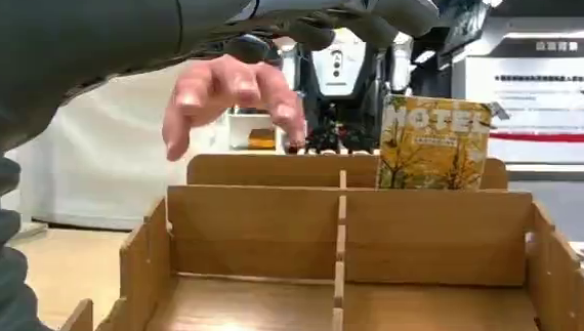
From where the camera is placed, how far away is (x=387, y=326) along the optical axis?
0.185 m

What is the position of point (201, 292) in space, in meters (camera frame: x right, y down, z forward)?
(-0.043, 0.061, 0.219)

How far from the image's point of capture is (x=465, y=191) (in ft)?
0.635

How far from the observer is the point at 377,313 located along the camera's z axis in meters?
0.193

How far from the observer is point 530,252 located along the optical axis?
0.632ft

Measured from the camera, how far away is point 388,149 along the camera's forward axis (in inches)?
7.76

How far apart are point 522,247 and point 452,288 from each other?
3.7 centimetres

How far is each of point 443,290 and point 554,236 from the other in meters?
0.059

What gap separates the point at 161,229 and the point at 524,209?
170 millimetres

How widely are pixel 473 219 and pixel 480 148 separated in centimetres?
3.3

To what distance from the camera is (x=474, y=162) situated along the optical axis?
19.1cm

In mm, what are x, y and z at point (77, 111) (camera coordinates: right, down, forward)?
(-312, -80, 656)

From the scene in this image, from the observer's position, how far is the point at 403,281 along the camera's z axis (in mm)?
209

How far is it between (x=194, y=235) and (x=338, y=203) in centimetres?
7.5

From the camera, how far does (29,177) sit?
0.638 metres

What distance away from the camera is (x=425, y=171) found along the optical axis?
0.197 metres

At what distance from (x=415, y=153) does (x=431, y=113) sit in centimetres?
2.0

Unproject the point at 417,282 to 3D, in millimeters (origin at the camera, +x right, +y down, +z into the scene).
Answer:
(60, 56, 208)
